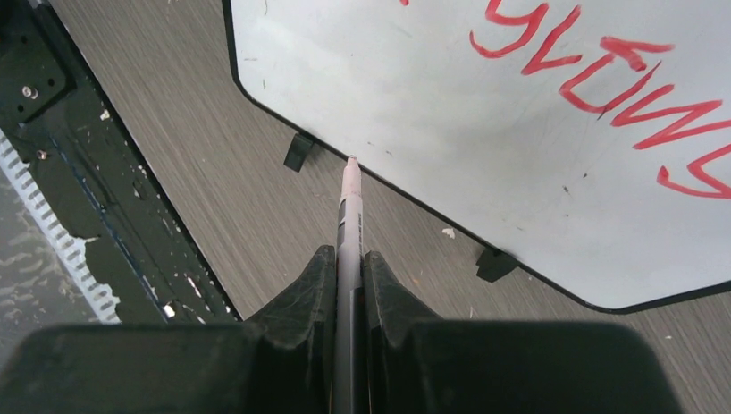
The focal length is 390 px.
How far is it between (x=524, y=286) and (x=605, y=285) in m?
0.06

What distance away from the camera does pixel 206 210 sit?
32.1cm

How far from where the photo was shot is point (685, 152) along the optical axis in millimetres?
152

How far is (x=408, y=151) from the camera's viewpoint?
22.3 centimetres

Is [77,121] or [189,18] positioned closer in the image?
[189,18]

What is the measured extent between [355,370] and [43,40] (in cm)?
38.6

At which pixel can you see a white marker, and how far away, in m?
(349,216), 0.153 m

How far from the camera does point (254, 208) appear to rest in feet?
1.03

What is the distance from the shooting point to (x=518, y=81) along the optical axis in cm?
16.0

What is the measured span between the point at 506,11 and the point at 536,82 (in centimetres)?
3.2

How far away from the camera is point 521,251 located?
0.809ft

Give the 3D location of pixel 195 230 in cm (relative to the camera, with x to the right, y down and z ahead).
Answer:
(-14.5, 2.0, 32.6)

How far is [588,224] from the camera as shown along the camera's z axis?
203 mm

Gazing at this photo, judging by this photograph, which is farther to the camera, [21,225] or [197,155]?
[21,225]

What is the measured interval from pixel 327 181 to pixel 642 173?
0.20m

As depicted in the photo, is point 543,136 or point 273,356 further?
point 543,136

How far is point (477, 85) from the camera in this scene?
0.17m

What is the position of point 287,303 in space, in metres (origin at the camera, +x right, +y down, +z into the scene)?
(-0.019, 0.023, 0.092)
